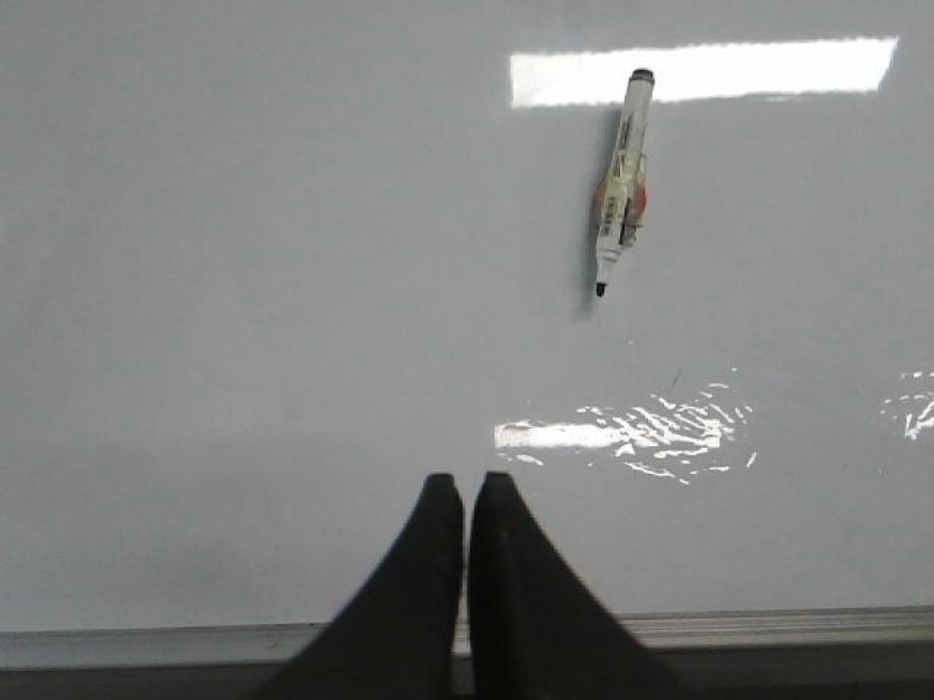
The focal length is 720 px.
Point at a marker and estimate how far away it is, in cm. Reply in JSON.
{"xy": [620, 193], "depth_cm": 40.1}
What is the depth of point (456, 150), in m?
0.43
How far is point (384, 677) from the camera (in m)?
0.06
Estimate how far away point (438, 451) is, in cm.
39.7
